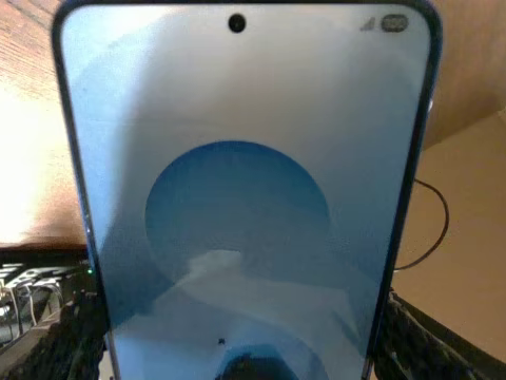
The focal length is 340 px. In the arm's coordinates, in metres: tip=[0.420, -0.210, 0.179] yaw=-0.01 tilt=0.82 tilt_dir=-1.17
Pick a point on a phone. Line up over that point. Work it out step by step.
Phone: pixel (246, 105)
Going straight down, the gripper lands at: (237, 311)
Gap right in the picture ≈ 0.016 m
Gap up in the picture ≈ 0.043 m
Picture right, in the arm's axes = (cos(yaw), sin(yaw)) = (cos(-0.01), sin(-0.01)) = (1.000, -0.010)
Picture up, in the arm's axes = (-sin(yaw), cos(yaw)) = (0.010, 1.000)
Move = gap right * picture right + gap up * picture up = 0.016 * (1.000, -0.010) + 0.043 * (0.010, 1.000) = (0.016, 0.043) m
Target = tip + move = (0.420, -0.210) + (0.016, 0.043) = (0.436, -0.167) m
Length of the move = sqrt(0.016^2 + 0.043^2) = 0.046 m
Lined up before moving (within 0.02 m)? 0.046 >= 0.02, so no
